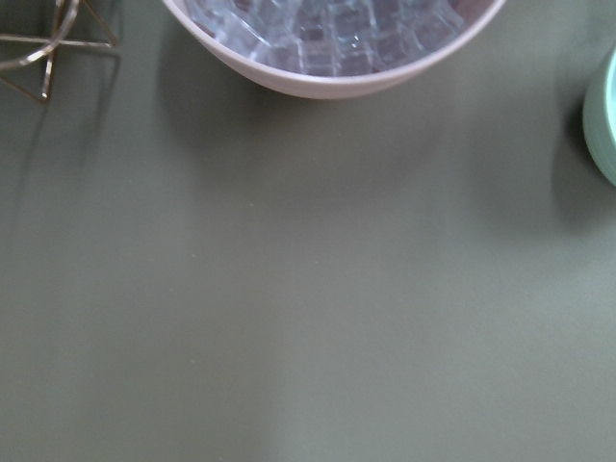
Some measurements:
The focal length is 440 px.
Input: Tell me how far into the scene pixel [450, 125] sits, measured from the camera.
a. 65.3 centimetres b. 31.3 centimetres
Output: b
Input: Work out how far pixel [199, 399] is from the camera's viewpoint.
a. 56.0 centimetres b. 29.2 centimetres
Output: b
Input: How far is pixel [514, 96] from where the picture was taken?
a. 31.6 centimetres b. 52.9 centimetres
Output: a
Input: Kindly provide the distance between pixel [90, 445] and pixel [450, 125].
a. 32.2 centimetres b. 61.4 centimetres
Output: a
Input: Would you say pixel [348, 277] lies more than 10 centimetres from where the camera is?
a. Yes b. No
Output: a
